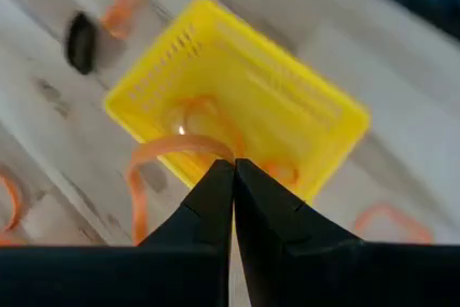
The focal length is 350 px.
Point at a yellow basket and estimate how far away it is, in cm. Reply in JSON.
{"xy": [213, 63], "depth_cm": 30.2}
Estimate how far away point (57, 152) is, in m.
0.31
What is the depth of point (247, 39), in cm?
25.5
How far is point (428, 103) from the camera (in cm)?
27.4
